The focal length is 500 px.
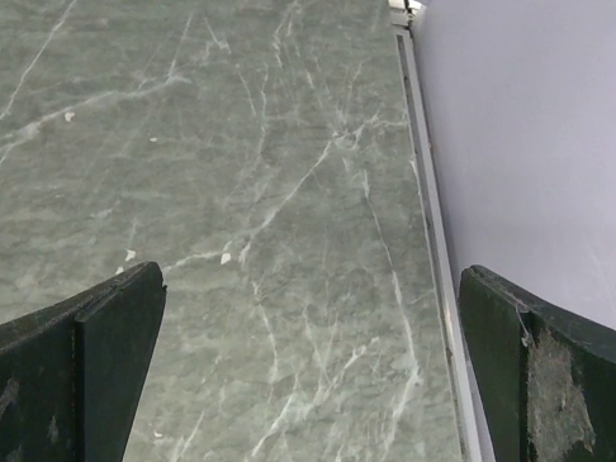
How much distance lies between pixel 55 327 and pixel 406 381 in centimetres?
37.6

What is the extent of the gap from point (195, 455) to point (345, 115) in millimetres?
350

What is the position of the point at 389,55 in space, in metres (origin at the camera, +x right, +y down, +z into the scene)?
(0.098, -0.210, 0.583)

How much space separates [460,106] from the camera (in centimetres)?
53.7

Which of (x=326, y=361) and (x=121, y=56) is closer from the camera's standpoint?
(x=326, y=361)

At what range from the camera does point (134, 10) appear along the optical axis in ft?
1.711

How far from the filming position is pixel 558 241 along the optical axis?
0.386 meters

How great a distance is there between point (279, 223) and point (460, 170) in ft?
0.691

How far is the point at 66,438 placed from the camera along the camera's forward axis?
98mm

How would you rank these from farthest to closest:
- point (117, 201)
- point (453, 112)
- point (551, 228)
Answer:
point (453, 112)
point (117, 201)
point (551, 228)

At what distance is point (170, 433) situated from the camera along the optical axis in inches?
14.67

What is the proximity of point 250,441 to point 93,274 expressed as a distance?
18.0cm

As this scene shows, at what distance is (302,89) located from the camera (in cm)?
53.1

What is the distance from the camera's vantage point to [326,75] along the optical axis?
1.794ft

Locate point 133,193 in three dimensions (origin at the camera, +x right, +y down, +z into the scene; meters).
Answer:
(-0.152, -0.033, 0.441)

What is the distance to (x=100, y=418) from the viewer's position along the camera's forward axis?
111 mm

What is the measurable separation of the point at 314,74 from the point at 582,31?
0.887 ft

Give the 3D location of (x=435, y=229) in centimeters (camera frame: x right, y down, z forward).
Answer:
(13.1, -0.1, 50.7)

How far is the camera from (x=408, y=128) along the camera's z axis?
1.790 ft

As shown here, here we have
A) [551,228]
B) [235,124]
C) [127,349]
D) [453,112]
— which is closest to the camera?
[127,349]

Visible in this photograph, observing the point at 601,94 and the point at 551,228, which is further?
the point at 551,228

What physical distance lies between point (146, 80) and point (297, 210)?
198 millimetres

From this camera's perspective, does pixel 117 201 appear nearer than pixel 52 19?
Yes
